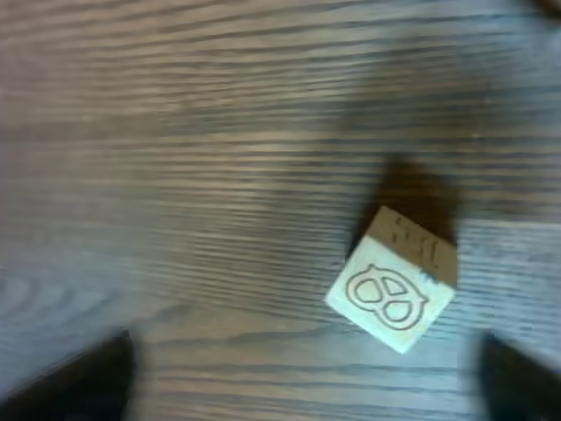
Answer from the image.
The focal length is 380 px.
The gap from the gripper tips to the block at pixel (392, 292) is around 3.2 cm.
